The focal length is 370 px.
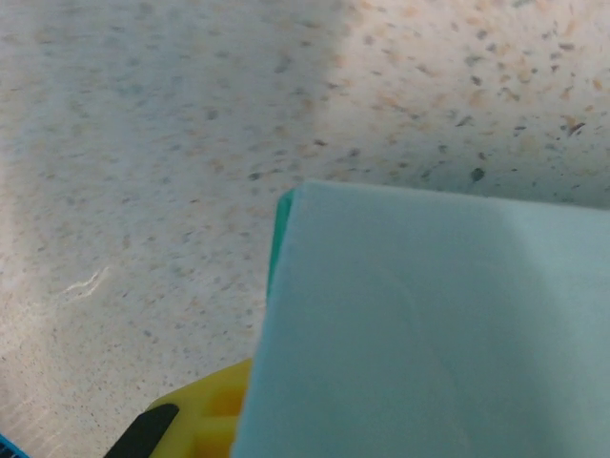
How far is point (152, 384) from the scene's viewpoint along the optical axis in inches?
9.56

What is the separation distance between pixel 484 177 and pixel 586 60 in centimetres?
3.4

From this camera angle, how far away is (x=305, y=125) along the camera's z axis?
120 millimetres

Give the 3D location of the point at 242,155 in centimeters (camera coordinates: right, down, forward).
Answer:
(-2.3, -2.7, 13.5)

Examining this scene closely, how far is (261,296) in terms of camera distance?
0.163m

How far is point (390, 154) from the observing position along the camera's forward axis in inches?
4.43

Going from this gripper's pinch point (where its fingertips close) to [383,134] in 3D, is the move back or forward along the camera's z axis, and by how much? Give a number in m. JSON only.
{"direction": "forward", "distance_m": 0.018}

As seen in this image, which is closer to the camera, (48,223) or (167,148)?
(167,148)

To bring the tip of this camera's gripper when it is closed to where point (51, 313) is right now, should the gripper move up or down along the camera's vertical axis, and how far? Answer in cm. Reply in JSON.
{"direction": "down", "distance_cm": 2.6}

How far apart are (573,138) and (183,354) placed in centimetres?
20.4

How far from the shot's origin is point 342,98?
0.365 ft

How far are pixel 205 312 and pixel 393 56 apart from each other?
14.3 cm

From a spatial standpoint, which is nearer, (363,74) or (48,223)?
(363,74)

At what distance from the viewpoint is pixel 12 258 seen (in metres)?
0.248

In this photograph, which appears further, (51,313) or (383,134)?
(51,313)

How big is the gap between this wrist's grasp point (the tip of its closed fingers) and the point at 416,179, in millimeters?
62

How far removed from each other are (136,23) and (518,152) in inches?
5.14

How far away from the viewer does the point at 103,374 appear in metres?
0.268

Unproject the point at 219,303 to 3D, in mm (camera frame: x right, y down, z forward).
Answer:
(-41, 36, 177)

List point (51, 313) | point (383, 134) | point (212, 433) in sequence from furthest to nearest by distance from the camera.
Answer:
point (51, 313), point (383, 134), point (212, 433)

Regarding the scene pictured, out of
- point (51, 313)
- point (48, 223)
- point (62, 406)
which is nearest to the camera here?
point (48, 223)

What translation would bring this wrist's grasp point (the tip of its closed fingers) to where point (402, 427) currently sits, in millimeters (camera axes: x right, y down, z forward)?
(13, -4, -38)

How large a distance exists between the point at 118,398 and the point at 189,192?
0.683 ft

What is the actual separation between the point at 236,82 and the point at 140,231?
0.093 m

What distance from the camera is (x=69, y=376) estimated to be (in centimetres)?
29.8

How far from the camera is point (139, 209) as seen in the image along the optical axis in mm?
171

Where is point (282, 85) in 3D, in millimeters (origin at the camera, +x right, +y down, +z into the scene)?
(-7, -45, 117)
